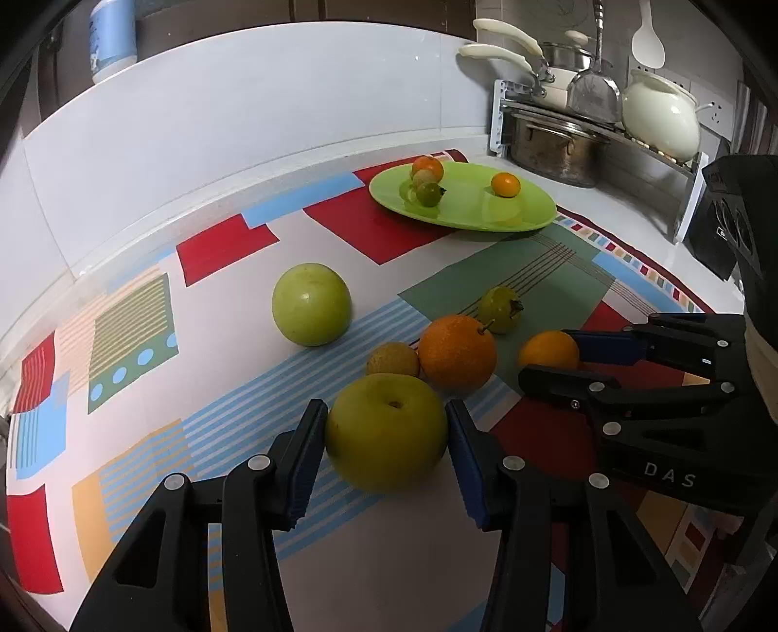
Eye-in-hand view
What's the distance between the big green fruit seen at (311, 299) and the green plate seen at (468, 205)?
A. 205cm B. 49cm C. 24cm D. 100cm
C
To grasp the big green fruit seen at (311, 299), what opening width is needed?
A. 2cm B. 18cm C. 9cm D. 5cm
D
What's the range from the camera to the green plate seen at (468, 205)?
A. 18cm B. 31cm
B
